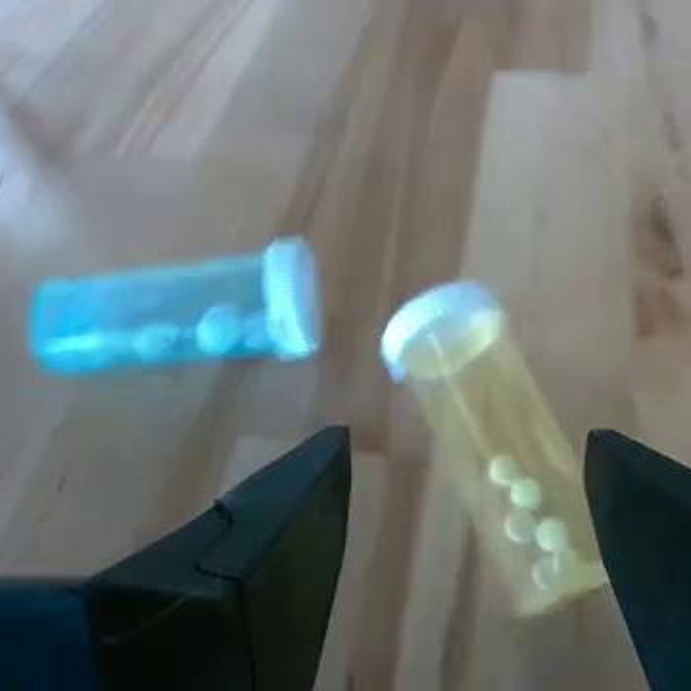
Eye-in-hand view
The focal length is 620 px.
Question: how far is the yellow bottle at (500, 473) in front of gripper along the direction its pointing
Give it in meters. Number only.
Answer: 0.018

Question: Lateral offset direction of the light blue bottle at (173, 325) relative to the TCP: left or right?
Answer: left

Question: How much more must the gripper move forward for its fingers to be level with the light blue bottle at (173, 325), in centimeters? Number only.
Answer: 4.4

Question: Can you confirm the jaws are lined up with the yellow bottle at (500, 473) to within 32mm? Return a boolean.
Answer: True

